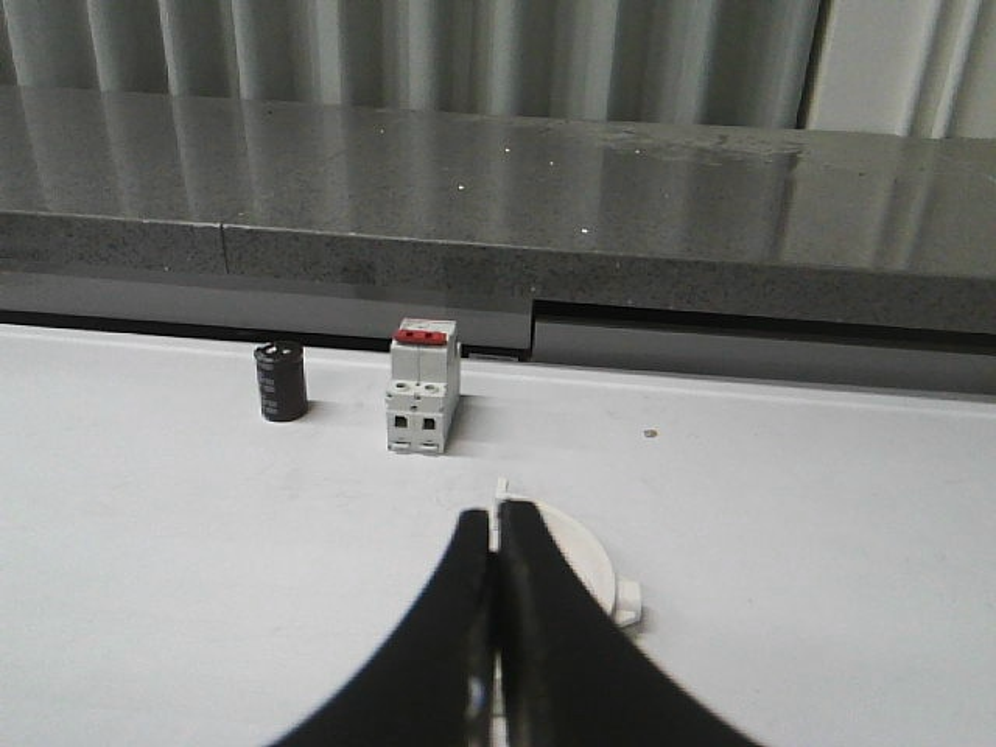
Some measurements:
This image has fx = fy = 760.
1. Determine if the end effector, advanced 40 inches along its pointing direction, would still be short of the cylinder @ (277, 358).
no
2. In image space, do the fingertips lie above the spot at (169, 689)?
yes
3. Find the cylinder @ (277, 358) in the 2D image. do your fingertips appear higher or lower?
lower
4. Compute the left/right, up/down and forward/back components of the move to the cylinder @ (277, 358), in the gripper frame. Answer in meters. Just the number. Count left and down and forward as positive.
[0.144, 0.104, 0.361]
